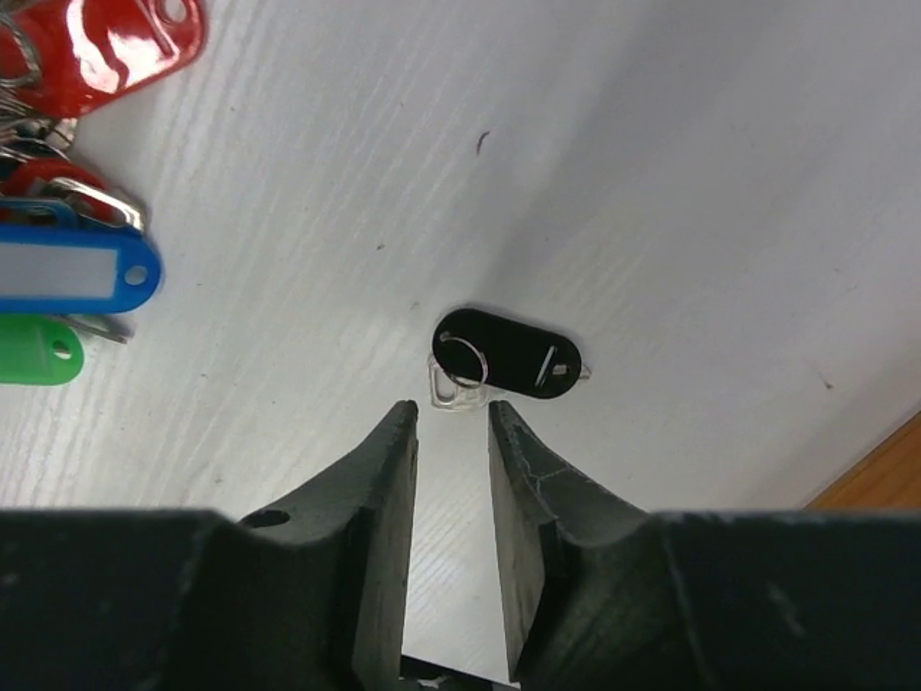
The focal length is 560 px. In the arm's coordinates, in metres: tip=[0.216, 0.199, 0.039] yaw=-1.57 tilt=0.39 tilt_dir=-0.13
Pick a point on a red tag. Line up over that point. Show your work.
Red tag: at (97, 51)
Where the gripper would land: (449, 357)
Gap right in the image ≈ -0.081 m
Gap up in the image ≈ 0.085 m
Image right, in the arm's axes = (cos(yaw), sin(yaw)) = (cos(-1.57), sin(-1.57)) = (0.001, -1.000)
Image up, in the arm's axes = (-sin(yaw), cos(yaw)) = (1.000, 0.001)
Move = gap right × image right + gap up × image up = -0.081 × (0.001, -1.000) + 0.085 × (1.000, 0.001) = (0.085, 0.081) m
Goal = tip + move = (0.216, 0.199) + (0.085, 0.081) = (0.301, 0.280) m
Distance to move = √(0.085² + 0.081²) = 0.117 m
Lined up to begin with (within 0.02 m)? 0.117 ≥ 0.02, so no
